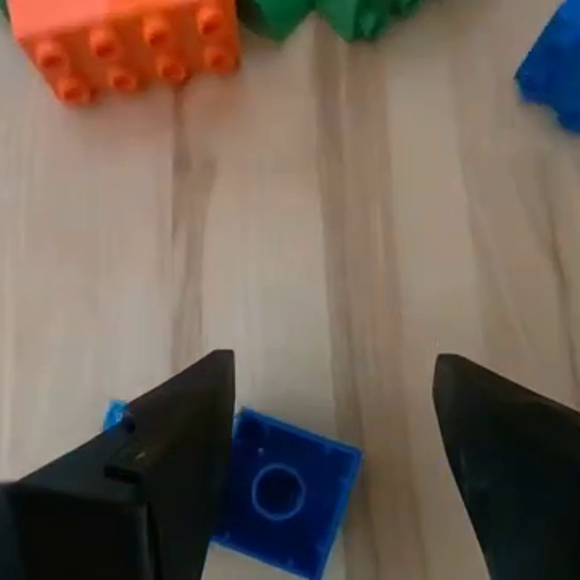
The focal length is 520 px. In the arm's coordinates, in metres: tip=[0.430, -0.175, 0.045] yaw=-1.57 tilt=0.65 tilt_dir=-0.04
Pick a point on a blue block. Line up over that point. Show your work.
Blue block: at (284, 514)
Where the gripper would land: (319, 406)
Offset right in the image ~ -0.011 m
Offset up in the image ~ -0.027 m
Image right, in the arm's axes = (cos(yaw), sin(yaw)) = (cos(-1.57), sin(-1.57)) = (0.001, -1.000)
Image up, in the arm's axes = (-sin(yaw), cos(yaw)) = (1.000, 0.001)
Move = offset right * image right + offset up * image up = -0.011 * (0.001, -1.000) + (-0.027) * (1.000, 0.001) = (-0.027, 0.011) m
Goal = tip + move = (0.430, -0.175) + (-0.027, 0.011) = (0.403, -0.164) m
Distance to move = sqrt((-0.027)**2 + 0.011**2) = 0.029 m
Lined up before the move (within 0.02 m)? 0.029 >= 0.02, so no
